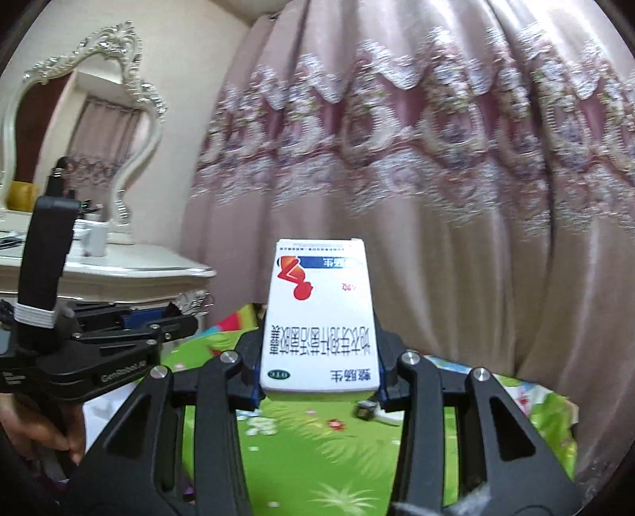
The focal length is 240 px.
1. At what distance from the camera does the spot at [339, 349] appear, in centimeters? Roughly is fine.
9 cm
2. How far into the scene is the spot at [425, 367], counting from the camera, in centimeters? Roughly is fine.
7 cm
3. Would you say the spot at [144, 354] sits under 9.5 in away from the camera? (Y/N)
Y
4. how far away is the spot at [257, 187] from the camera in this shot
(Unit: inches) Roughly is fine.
35 in
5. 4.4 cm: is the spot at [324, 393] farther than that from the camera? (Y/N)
Y
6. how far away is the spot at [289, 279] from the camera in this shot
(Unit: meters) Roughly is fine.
0.11 m
